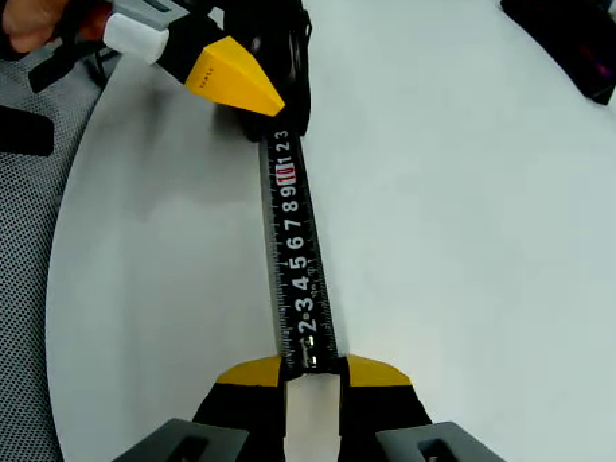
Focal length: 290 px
* **the blade @ (x=299, y=263) distance from viewpoint:** 12 cm
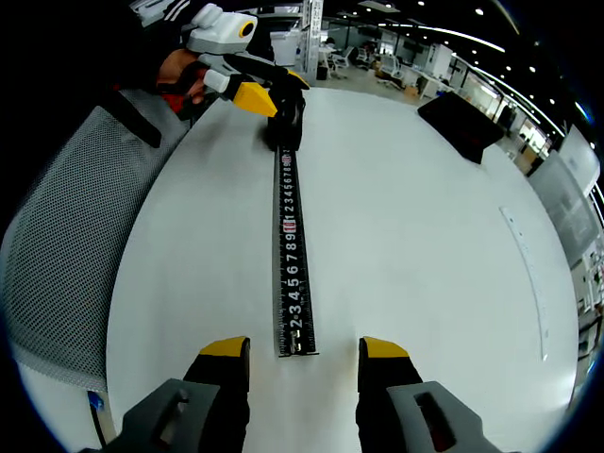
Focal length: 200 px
* **point (x=294, y=302) distance from viewpoint:** 14 cm
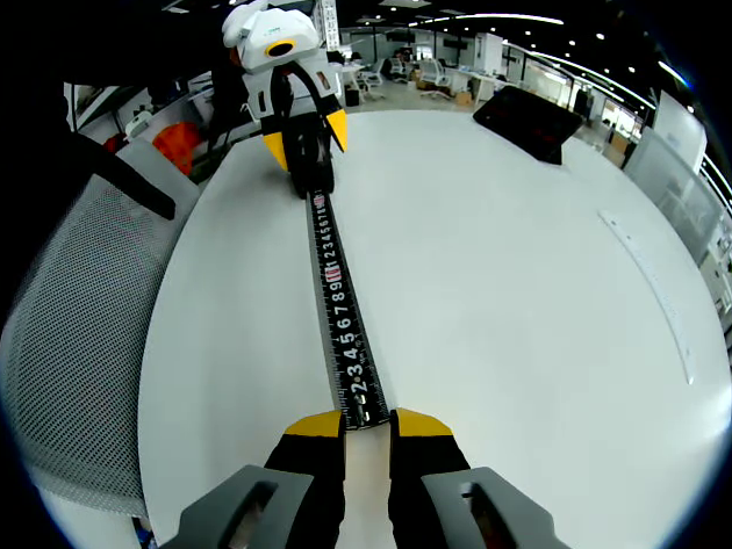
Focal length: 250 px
* **the blade @ (x=338, y=303) distance from viewpoint:** 16 cm
